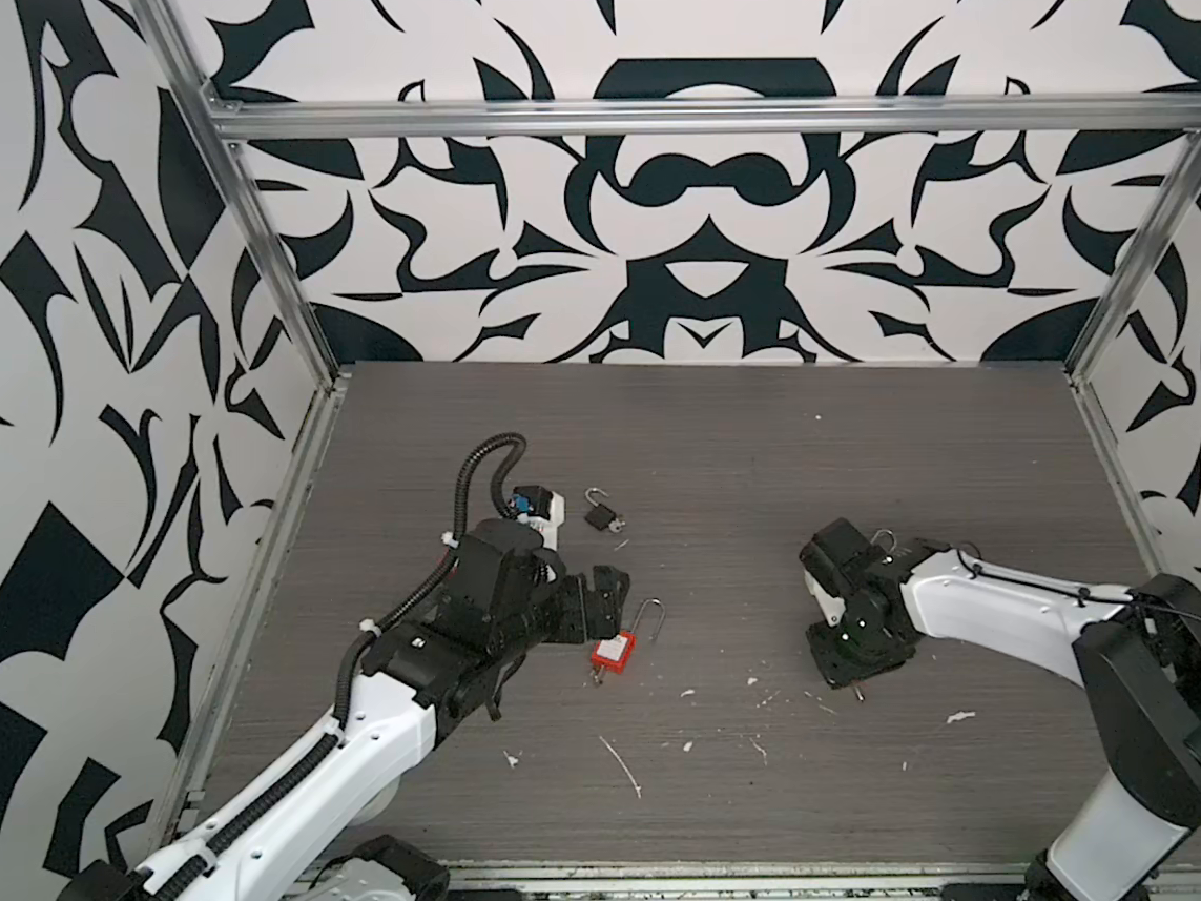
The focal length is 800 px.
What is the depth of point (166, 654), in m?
0.910
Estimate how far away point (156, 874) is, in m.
0.422
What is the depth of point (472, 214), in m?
1.095
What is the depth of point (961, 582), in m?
0.625
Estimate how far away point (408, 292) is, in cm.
119.4
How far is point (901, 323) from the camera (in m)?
1.242
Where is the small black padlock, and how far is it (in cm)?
(600, 515), 106.6 cm
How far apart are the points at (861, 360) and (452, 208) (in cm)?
66.6
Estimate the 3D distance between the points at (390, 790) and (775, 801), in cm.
40.1
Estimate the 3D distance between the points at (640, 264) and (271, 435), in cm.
59.0
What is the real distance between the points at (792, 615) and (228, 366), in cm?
79.4
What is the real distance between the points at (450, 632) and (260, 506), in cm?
61.8
